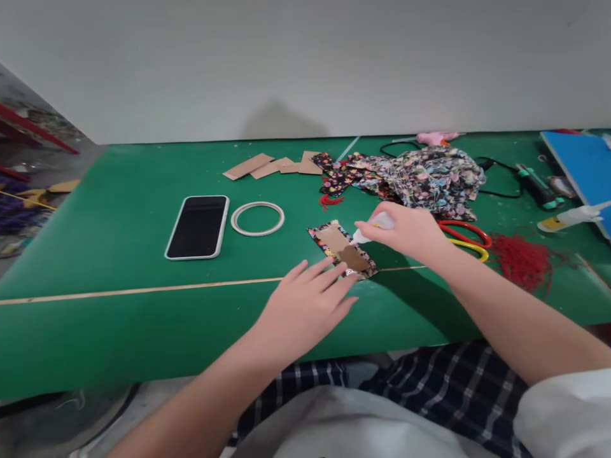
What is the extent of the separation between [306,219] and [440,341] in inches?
11.74

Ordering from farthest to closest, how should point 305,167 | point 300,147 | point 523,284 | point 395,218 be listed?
point 300,147
point 305,167
point 523,284
point 395,218

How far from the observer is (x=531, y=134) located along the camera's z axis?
49.1cm

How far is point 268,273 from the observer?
0.294 metres

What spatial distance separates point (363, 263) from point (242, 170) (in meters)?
0.344

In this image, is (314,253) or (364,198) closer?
(314,253)

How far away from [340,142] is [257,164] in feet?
0.724

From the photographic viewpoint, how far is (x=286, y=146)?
48.2 centimetres

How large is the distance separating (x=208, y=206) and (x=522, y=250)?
0.538m

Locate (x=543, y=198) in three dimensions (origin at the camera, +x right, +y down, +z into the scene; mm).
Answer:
(475, -82, 355)

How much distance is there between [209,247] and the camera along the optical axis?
31.8 cm

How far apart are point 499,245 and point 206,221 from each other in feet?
1.610

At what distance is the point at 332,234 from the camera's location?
1.095 ft

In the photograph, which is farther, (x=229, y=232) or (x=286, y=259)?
(x=229, y=232)

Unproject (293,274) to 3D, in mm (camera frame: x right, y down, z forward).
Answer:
(-13, 71, 236)

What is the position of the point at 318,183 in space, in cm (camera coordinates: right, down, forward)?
(2.8, -12.4, 41.1)

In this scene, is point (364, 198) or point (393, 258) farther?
point (364, 198)

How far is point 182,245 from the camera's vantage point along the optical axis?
1.059 feet

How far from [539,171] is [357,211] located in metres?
0.470

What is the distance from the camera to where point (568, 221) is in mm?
291

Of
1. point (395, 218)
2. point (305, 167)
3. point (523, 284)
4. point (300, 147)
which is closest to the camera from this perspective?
point (395, 218)

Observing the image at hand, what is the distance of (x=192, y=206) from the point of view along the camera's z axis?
0.365m

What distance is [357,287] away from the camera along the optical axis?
0.928 ft
